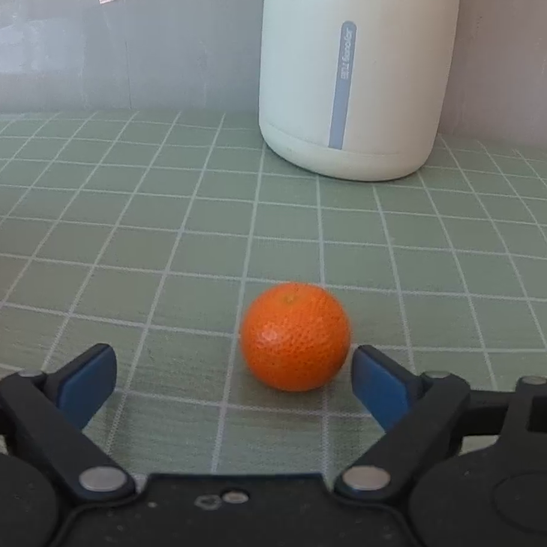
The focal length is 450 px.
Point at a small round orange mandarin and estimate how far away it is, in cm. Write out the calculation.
Position in the image: (294, 336)
Edges: (239, 337), (351, 337)
Apparent size = 351 − 239 = 112 px
Actual size ≈ 3.9 cm
Depth = focal length × actual size ÷ apparent size = 450 × 3.9 ÷ 112 = 15.7 cm
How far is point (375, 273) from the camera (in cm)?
21.1
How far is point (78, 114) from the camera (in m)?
0.36
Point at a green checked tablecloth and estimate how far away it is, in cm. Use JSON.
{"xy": [487, 257], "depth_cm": 22.0}
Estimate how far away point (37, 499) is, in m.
0.05
